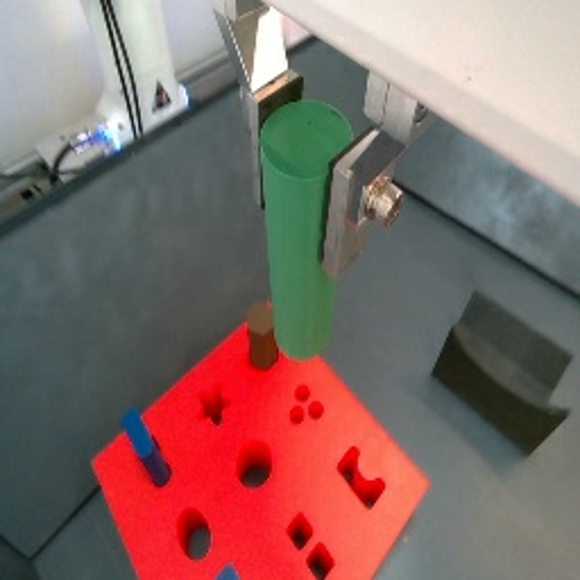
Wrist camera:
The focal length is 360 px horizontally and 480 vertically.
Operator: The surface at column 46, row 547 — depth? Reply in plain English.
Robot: Measured from the camera, the surface at column 46, row 547 is 351 millimeters away.
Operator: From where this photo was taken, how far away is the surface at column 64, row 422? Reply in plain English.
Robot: The surface at column 64, row 422 lies at roughly 360 millimeters from the camera.
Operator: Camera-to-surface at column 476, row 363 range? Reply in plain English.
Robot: The camera depth at the surface at column 476, row 363 is 386 millimeters.
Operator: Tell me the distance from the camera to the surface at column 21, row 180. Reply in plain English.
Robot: The surface at column 21, row 180 lies at roughly 677 millimeters from the camera.
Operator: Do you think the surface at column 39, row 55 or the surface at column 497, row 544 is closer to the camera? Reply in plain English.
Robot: Measured from the camera, the closer of the surface at column 39, row 55 and the surface at column 497, row 544 is the surface at column 497, row 544.
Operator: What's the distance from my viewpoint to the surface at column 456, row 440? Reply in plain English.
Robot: The z-distance from the camera to the surface at column 456, row 440 is 402 millimeters.
